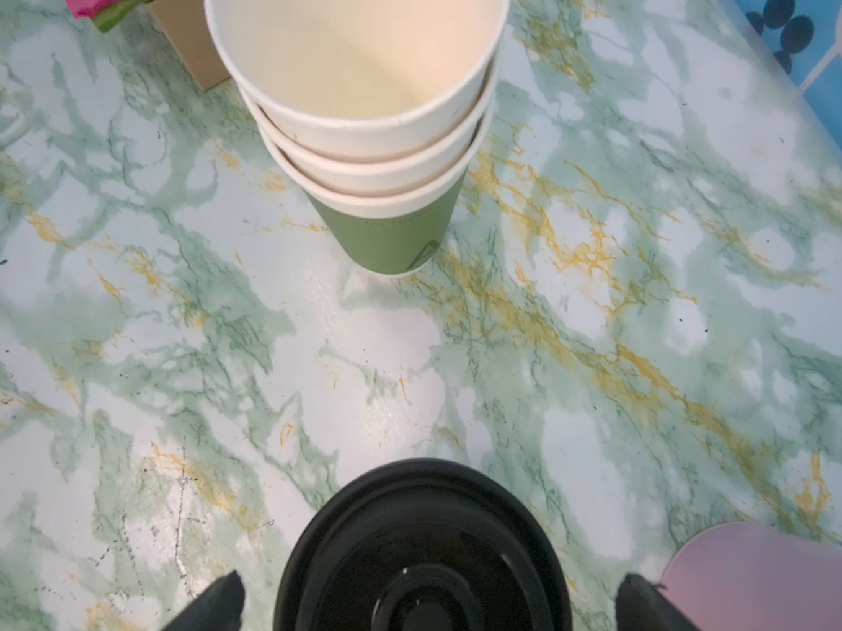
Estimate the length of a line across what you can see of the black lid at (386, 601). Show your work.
Actual span: about 8.4 cm
Edges: (277, 601), (568, 601)
Span in the image = 568 - 277 = 291 px
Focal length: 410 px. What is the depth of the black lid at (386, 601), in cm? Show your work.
Depth = focal length * actual span / span in the image = 410 * 8.4 / 291 = 11.8 cm
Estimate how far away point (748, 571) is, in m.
0.193
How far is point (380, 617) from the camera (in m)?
0.112
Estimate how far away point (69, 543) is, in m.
0.229
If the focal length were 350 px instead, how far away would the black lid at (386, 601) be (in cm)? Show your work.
Depth = focal length * actual span / span in the image = 350 * 8.4 / 291 = 10.1 cm
